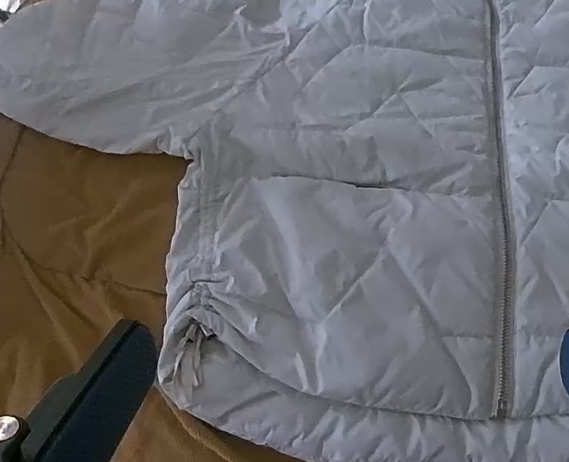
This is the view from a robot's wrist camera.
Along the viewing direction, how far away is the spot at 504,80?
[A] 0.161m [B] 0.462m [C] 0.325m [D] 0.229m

B

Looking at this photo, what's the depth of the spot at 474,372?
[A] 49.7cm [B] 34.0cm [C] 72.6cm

B

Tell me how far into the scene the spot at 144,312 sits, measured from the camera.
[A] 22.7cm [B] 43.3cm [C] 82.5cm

B

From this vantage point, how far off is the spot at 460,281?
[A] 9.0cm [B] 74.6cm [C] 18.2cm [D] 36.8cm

D

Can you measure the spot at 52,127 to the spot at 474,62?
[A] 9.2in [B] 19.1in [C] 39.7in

B

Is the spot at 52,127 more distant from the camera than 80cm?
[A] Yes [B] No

B

